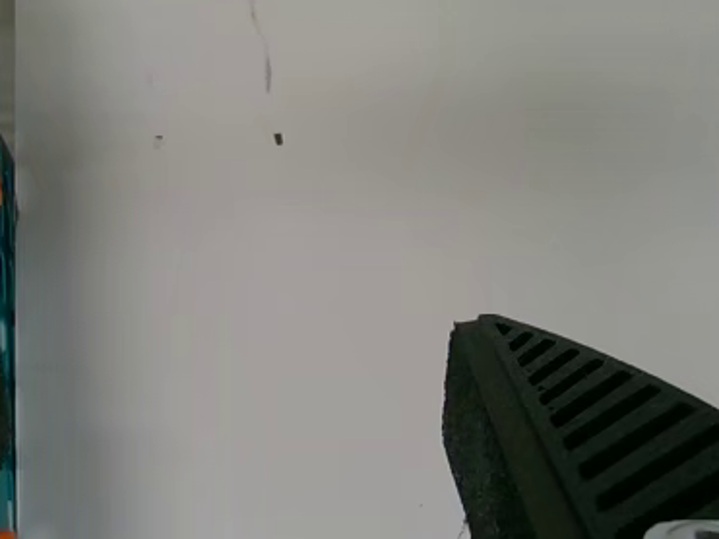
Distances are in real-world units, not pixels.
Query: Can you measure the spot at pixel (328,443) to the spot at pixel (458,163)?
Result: Looks like 148 millimeters.
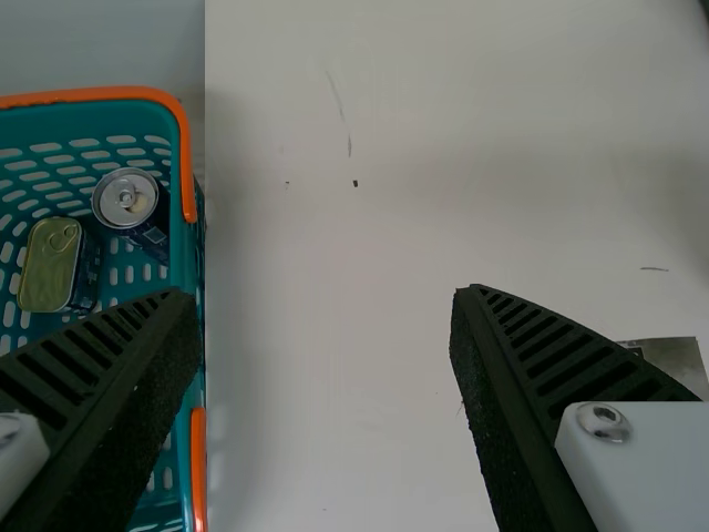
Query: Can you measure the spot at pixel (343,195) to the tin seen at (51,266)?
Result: Looks like 318 millimeters.
